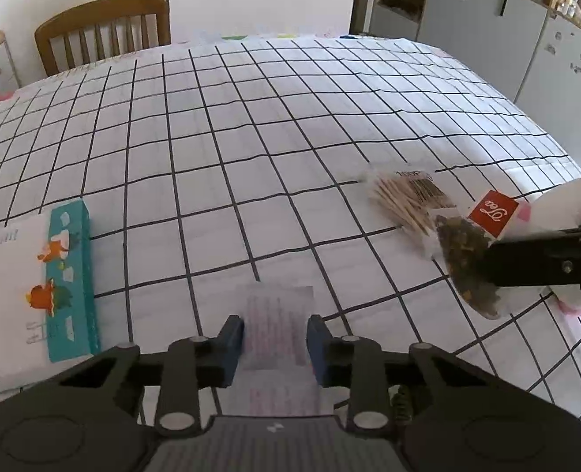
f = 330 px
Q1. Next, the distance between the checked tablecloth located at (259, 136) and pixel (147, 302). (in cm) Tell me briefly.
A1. Approximately 16.9 centimeters.

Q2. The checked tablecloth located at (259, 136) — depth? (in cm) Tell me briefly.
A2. I'd estimate 27.5 centimeters.

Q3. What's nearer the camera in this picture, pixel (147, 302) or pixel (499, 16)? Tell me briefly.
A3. Pixel (147, 302) sits closer.

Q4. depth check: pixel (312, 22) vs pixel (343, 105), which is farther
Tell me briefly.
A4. Pixel (312, 22) lies farther out.

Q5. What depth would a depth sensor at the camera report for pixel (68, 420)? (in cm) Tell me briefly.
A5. Around 4.9 centimeters.

